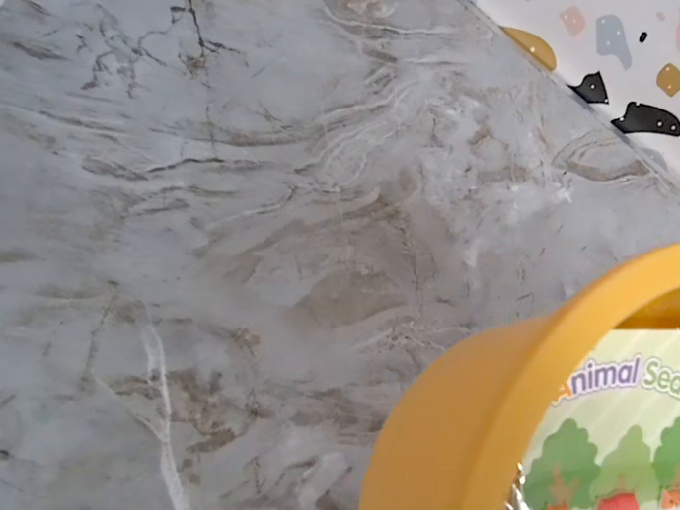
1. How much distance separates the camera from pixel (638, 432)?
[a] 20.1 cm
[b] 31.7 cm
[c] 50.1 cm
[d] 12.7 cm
d
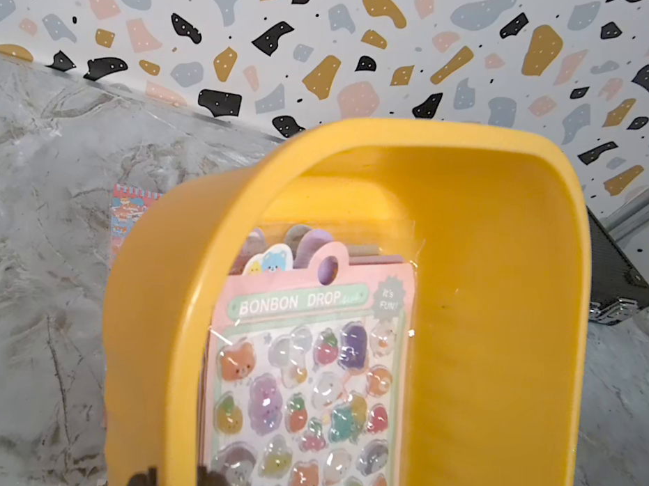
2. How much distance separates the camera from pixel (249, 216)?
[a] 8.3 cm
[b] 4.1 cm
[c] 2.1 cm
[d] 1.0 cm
a
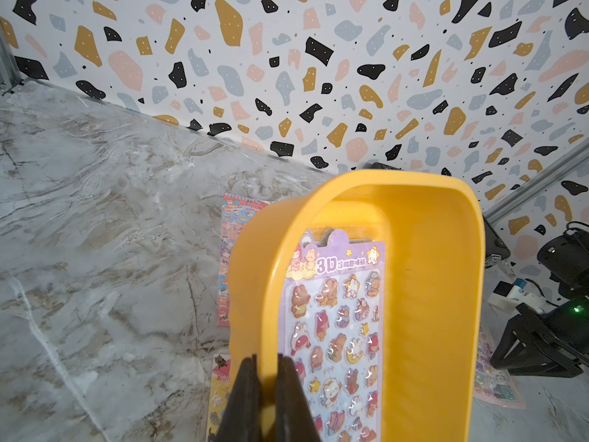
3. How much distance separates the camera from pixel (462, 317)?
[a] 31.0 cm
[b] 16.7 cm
b
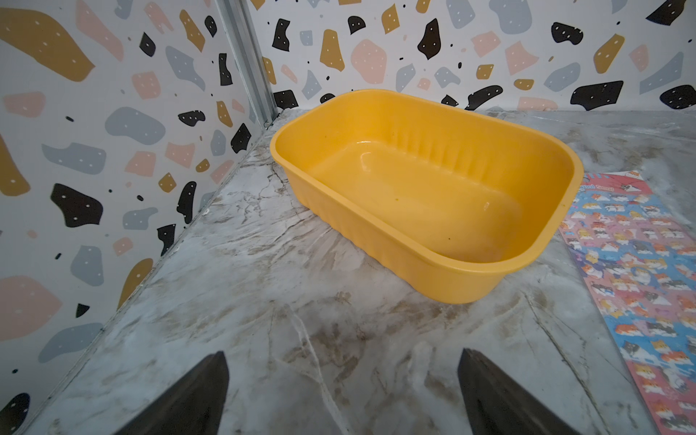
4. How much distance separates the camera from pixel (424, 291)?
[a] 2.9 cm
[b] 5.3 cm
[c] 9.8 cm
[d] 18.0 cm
d
